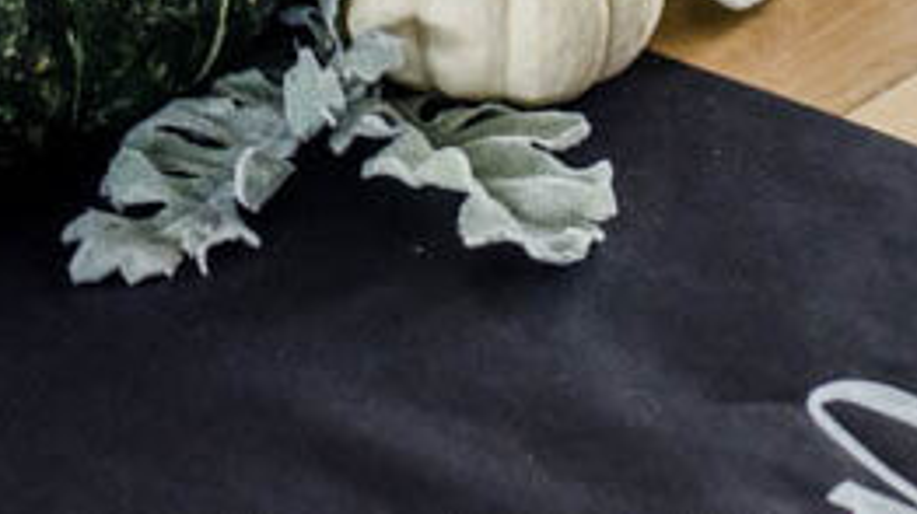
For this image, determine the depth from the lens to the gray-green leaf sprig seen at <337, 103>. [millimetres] 1100
